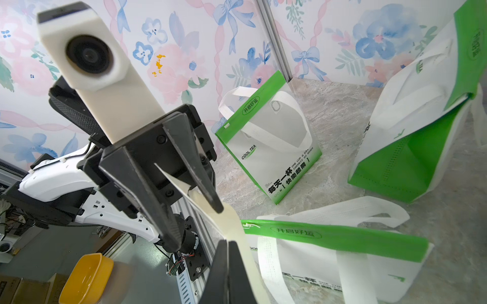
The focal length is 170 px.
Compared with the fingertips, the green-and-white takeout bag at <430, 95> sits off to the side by twenty-six centimetres to the right.
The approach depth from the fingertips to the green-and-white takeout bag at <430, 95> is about seventeen centimetres.
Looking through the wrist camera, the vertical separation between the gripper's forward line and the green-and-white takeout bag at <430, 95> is five centimetres up.
